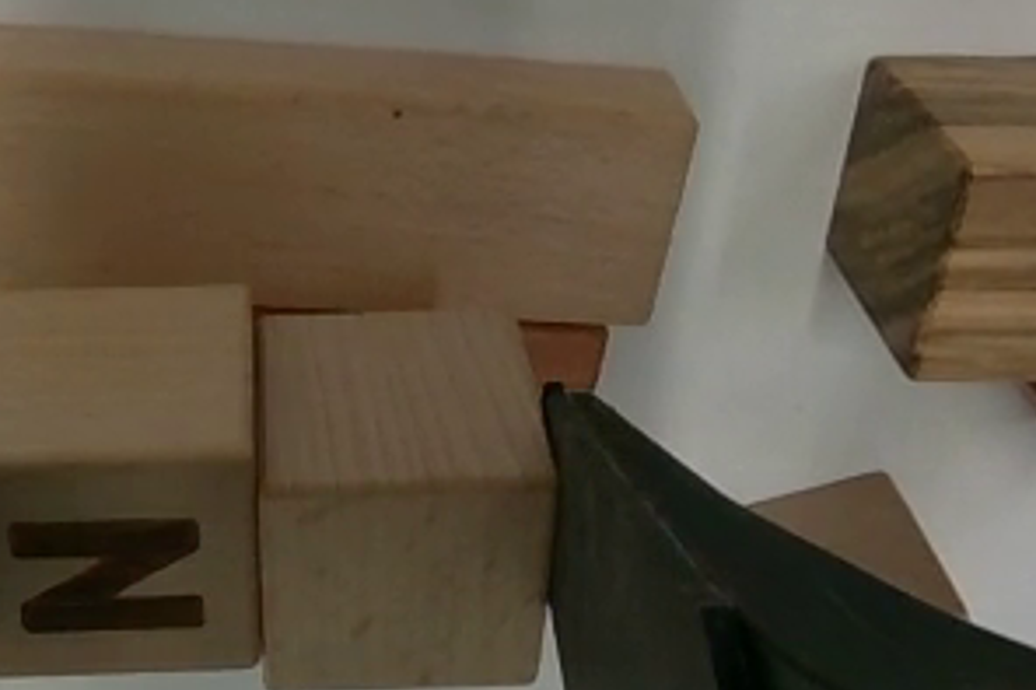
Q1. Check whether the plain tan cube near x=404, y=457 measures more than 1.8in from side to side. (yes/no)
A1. No.

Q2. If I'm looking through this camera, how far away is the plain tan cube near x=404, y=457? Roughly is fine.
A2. 13cm.

